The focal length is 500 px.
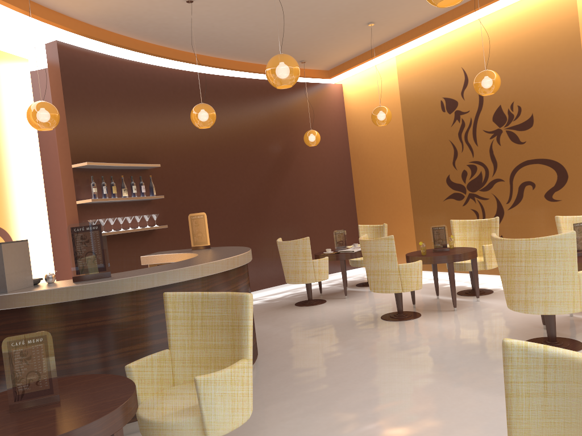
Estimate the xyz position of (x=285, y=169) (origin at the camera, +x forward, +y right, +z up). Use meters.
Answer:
(9.21, -0.10, 0.89)

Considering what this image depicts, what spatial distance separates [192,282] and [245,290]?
30.9 inches

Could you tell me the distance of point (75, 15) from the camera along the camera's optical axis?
5939mm

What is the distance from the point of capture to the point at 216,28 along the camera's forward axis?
6877 mm

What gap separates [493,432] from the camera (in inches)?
117

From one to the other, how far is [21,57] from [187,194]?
2.86 m

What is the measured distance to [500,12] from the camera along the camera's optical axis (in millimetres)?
7036

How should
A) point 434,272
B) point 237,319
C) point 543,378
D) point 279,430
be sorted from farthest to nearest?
1. point 434,272
2. point 279,430
3. point 237,319
4. point 543,378

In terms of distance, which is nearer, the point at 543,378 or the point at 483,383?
the point at 543,378

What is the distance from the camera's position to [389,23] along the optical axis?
7458 mm

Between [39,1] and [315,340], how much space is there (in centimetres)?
475

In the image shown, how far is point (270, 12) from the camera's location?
6522mm

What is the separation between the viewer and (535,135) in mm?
6801

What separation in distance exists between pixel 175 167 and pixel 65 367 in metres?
4.63

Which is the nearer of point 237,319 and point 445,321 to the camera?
point 237,319

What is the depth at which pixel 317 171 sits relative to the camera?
31.7 feet

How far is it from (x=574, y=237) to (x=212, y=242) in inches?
213

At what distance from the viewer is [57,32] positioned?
608 cm

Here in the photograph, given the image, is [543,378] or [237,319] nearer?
[543,378]

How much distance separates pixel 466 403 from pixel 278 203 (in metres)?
6.05

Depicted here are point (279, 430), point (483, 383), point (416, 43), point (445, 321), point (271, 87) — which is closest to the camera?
point (279, 430)

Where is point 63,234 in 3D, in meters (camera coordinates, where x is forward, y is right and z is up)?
(7.15, -3.23, -0.23)

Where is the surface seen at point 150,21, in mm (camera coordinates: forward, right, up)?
(6386, -1782, 2488)
